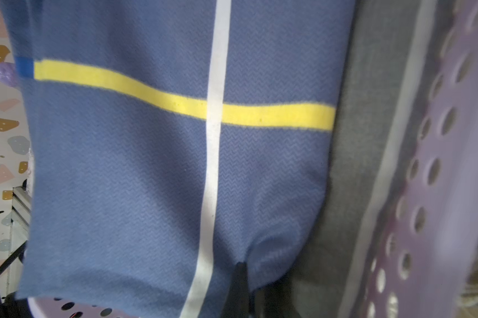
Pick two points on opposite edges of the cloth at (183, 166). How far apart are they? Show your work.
Real size ≈ 13.8 cm
Edges: (35, 166), (327, 166)
Size in pixels = 327 − 35 = 292 px
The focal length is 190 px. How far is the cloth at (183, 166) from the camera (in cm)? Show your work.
Depth = focal length × real size / size in pixels = 190 × 13.8 / 292 = 9.0 cm
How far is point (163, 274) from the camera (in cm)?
10.0
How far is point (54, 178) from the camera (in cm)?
8.8
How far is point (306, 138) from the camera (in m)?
0.078
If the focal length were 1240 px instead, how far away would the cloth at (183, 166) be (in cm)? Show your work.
Depth = focal length × real size / size in pixels = 1240 × 13.8 / 292 = 58.6 cm
